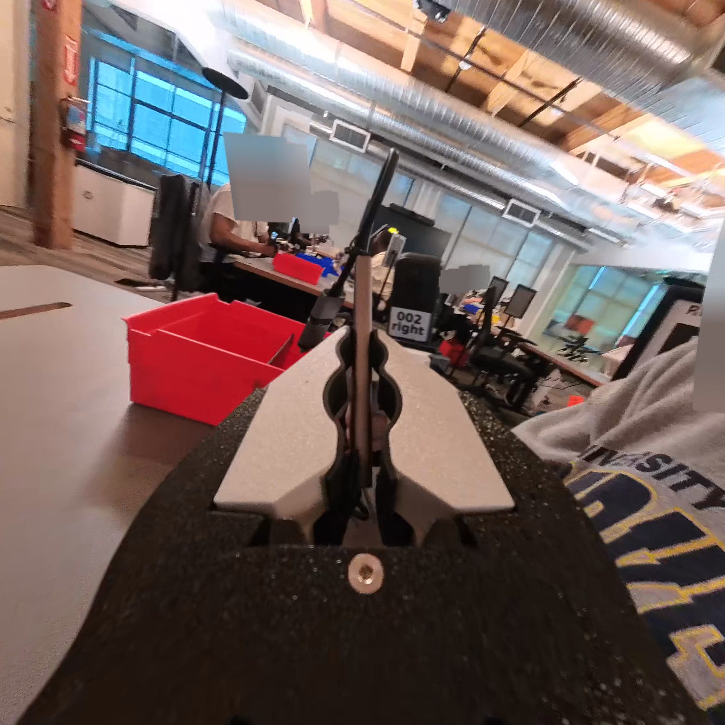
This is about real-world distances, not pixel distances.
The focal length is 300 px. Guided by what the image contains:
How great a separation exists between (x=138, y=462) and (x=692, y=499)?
44.3cm

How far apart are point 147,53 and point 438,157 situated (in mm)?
4308

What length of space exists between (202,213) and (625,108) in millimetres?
4520

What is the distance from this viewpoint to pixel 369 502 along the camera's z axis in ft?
1.109

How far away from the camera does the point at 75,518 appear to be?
0.221 m

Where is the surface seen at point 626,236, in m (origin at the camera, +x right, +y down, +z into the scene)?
(4.281, -2.044, 4.937)

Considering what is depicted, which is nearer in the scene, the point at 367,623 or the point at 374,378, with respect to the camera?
the point at 367,623

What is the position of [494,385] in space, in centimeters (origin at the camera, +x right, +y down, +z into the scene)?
(161.8, 28.5, 372.9)

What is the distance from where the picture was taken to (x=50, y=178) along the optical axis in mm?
2559

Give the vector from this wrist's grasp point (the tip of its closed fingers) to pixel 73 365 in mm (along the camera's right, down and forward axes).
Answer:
(-355, 19, 222)

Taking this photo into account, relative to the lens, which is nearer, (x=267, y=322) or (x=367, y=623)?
(x=367, y=623)

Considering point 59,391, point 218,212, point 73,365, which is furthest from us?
point 218,212

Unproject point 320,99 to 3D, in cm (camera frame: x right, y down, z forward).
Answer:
(-61.9, -389.4, 451.0)

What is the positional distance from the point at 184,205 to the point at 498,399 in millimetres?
3121

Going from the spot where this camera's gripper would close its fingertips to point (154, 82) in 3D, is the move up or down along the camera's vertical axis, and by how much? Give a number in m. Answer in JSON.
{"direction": "up", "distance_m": 4.110}

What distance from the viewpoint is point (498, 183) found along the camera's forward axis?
4984 millimetres

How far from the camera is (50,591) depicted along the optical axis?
0.594ft

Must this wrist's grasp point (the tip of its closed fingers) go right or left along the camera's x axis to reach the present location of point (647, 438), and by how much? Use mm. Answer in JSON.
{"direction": "right", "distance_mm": 262}

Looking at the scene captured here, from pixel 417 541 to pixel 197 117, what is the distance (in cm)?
651.9

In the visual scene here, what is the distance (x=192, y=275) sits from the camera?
1.902 meters

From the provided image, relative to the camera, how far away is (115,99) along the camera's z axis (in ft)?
14.302

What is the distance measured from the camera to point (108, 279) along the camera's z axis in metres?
2.583

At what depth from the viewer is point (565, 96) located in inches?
141.41

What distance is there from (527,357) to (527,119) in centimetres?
338.6

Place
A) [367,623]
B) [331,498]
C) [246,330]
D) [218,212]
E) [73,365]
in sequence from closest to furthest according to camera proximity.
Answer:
1. [367,623]
2. [331,498]
3. [73,365]
4. [246,330]
5. [218,212]

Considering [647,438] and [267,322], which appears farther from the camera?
[267,322]

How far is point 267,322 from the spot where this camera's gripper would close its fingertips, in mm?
406
